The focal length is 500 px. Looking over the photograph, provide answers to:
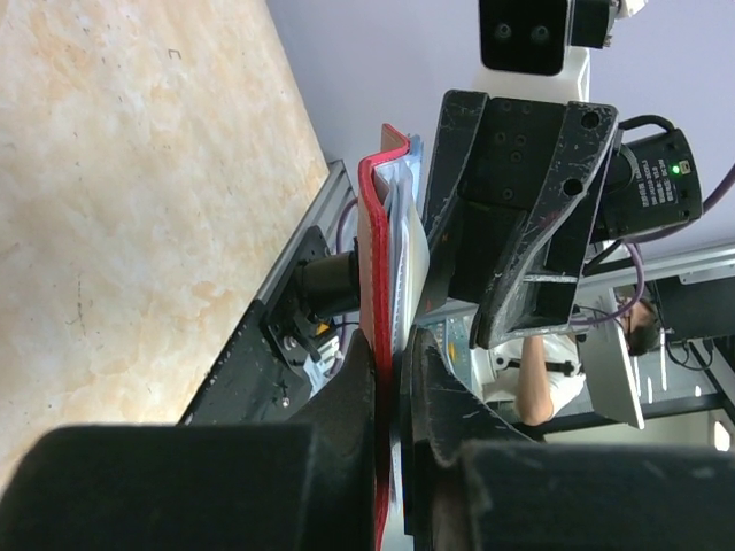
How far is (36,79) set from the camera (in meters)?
0.270

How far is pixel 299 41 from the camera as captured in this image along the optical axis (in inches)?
26.70

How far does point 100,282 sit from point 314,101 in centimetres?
51.0

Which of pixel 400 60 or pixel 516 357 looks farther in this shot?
pixel 516 357

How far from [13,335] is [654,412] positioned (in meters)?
5.217

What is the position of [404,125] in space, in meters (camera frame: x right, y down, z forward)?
(0.055, -0.219, 0.724)

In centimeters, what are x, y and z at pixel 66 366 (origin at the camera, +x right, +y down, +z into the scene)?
(-14.7, 4.5, 25.2)

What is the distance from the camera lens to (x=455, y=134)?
22.5cm

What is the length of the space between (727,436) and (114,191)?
5230mm

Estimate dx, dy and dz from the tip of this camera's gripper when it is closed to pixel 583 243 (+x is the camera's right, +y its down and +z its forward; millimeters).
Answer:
(88, -34, 68)

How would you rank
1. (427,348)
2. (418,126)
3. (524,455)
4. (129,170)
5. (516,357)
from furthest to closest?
(516,357)
(418,126)
(129,170)
(427,348)
(524,455)

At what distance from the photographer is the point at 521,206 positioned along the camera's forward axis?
228 millimetres

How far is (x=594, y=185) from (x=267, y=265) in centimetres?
32.6

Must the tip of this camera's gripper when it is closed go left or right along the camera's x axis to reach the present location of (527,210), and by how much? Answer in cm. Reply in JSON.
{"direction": "right", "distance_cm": 6.5}

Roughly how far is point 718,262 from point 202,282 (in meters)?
0.792

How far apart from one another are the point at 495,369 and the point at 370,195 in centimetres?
140.8

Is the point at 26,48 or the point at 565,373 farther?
the point at 565,373

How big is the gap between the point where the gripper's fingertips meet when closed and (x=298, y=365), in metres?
0.337

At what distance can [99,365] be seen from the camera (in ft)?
0.887

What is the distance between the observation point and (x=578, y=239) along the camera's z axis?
0.715 feet

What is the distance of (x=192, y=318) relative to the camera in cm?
35.3

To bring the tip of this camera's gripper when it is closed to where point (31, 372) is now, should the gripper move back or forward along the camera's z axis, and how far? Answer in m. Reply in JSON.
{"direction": "forward", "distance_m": 0.085}

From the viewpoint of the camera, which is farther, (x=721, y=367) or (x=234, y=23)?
(x=721, y=367)

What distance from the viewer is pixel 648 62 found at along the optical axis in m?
0.626

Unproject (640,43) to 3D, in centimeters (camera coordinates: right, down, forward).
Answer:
(35.3, -30.1, 61.5)

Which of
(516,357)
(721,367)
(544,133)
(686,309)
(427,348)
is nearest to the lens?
(427,348)

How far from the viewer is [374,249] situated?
0.115 m
